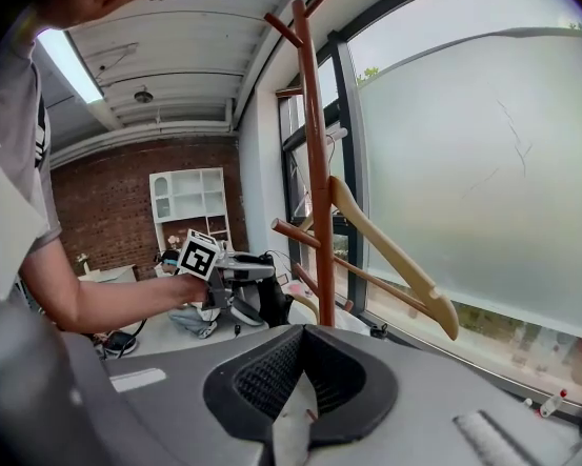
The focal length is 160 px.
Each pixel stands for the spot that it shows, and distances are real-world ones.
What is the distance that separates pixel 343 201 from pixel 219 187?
2.38 metres

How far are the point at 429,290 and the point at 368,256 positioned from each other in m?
0.96

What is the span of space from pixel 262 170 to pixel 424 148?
1414 mm

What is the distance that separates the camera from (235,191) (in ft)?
8.36

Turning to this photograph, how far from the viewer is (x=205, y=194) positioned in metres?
2.15

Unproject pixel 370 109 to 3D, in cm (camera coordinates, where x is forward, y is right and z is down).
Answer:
(79.7, 48.0, -78.5)

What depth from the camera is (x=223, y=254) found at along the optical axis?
1.058 ft

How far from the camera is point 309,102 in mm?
232

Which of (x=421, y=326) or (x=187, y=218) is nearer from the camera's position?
(x=421, y=326)

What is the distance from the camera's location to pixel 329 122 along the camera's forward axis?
1.07 m

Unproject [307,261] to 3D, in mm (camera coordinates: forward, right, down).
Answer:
(1851, 197, 336)

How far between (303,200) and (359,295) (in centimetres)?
116.0

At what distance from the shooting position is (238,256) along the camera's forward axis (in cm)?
36.6

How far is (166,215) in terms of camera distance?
1.93 metres

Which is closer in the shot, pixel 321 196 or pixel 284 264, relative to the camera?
pixel 321 196

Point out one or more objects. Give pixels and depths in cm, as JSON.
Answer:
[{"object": "stand", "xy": [315, 183], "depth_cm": 25.5}]

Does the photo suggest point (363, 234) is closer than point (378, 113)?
Yes

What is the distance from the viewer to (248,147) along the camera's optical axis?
190.5 centimetres
